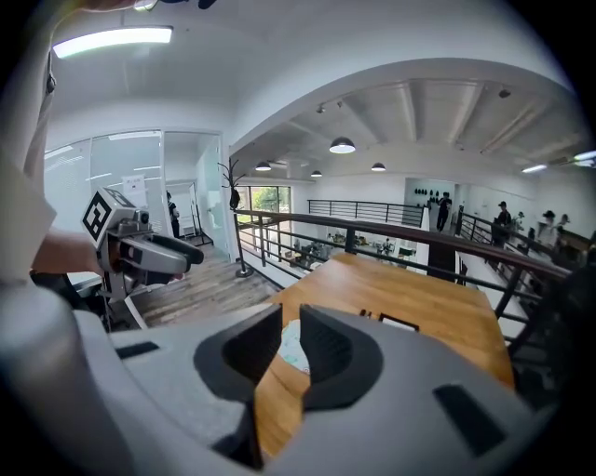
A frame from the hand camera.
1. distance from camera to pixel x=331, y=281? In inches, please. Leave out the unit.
27
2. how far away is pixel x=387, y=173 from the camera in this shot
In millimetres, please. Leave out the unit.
5113
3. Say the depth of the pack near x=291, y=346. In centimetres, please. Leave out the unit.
34
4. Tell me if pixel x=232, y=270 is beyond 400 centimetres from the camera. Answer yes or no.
No
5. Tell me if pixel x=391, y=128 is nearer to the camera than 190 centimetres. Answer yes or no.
No
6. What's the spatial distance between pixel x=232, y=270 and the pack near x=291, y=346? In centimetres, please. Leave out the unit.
228
